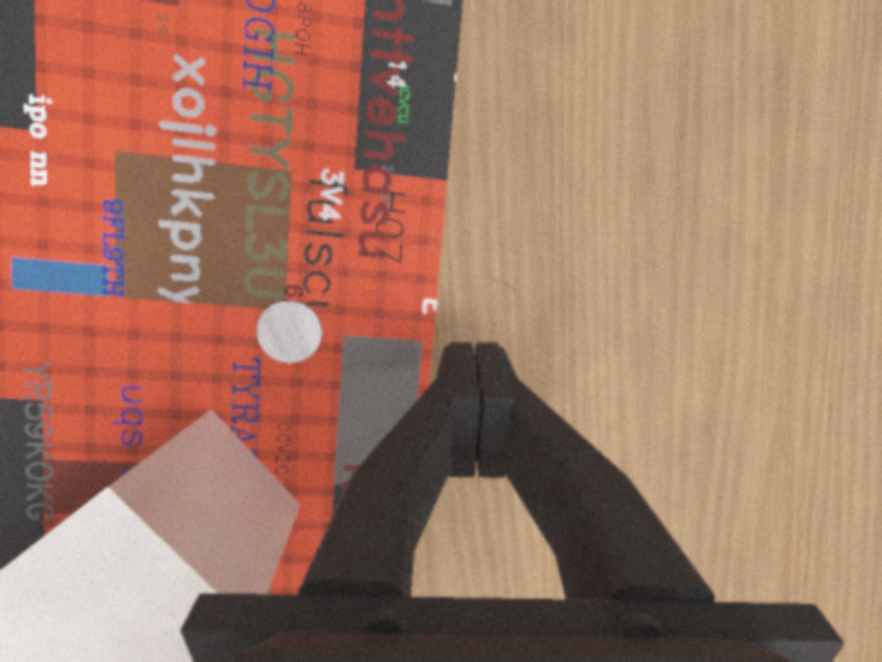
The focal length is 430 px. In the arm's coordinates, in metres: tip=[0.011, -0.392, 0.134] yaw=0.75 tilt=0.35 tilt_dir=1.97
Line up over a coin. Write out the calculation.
Coin: at (290, 331)
Going straight down, the gripper lands at: (456, 357)
Gap right in the picture ~ -0.064 m
Gap up in the picture ~ 0.010 m
Picture right, in the arm's axes = (cos(yaw), sin(yaw)) = (cos(0.75), sin(0.75)) = (0.732, 0.682)
Picture up, in the arm's axes = (-sin(yaw), cos(yaw)) = (-0.682, 0.732)
Move = gap right * picture right + gap up * picture up = -0.064 * (0.732, 0.682) + 0.010 * (-0.682, 0.732) = (-0.054, -0.036) m
Target = tip + move = (0.011, -0.392) + (-0.054, -0.036) = (-0.043, -0.428) m
Distance to move = sqrt((-0.054)**2 + (-0.036)**2) = 0.065 m
Lined up before moving (within 0.02 m)? 0.065 >= 0.02, so no
